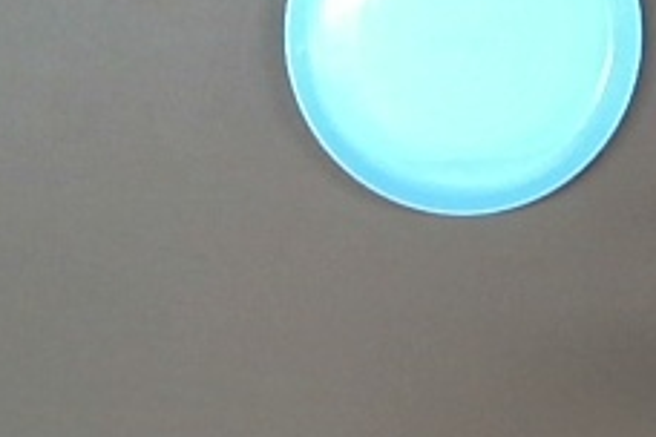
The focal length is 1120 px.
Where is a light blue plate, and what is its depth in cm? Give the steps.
Pixel: (464, 1)
Endpoints: (286, 34), (640, 34)
Apparent size = 640 - 286 = 354 px
Actual size ≈ 18.6 cm
Depth = focal length * actual size / apparent size = 1120 * 18.6 / 354 = 58.8 cm
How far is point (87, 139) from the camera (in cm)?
61.0
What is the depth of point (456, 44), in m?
0.596
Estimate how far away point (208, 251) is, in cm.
62.0
